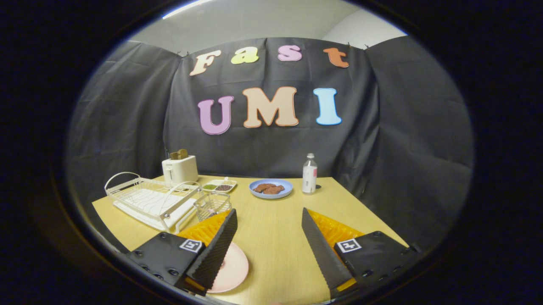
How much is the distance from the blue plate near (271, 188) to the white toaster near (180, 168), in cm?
~43.8 centimeters
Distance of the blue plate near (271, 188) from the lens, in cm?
It's about 60.6 centimeters away.
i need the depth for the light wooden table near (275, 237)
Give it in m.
Roughly 0.298 meters.
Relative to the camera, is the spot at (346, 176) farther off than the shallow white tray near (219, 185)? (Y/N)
Y
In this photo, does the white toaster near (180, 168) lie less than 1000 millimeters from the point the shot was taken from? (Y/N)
Y
